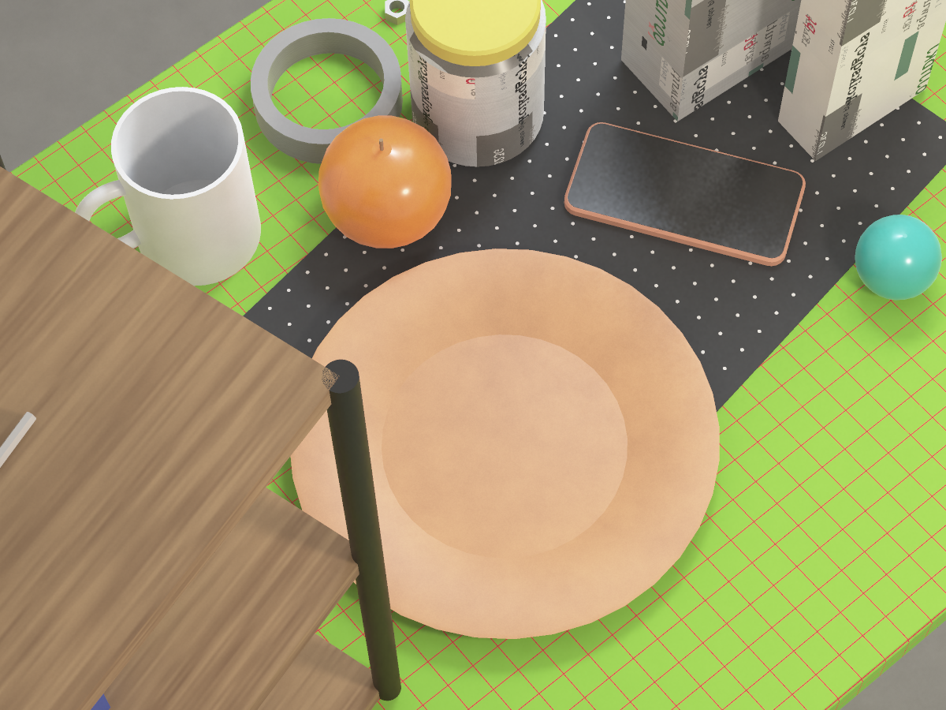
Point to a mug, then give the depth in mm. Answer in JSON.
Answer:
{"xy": [183, 161], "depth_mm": 1418}

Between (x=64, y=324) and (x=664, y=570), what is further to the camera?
(x=664, y=570)

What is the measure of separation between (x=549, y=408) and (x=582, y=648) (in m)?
0.15

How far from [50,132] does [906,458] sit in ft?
4.06

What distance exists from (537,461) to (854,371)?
0.674 ft

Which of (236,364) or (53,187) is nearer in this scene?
(236,364)

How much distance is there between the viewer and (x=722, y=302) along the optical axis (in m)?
1.40

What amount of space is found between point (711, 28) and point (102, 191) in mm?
387

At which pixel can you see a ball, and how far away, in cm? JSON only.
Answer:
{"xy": [898, 257], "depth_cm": 135.3}

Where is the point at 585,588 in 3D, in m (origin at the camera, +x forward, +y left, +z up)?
(1.297, -0.065, -0.136)

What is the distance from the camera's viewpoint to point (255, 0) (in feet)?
7.86

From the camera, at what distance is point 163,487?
90.8cm

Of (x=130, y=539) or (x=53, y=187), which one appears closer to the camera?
(x=130, y=539)

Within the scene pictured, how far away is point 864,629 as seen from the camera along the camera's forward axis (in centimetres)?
129.7

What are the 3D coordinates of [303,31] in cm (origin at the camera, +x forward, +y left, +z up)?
(146.7, 11.1, 21.2)

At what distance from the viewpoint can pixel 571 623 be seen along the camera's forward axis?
1284mm

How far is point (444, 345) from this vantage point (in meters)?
1.38

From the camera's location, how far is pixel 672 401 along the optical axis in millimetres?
1352

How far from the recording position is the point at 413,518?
1.33 meters
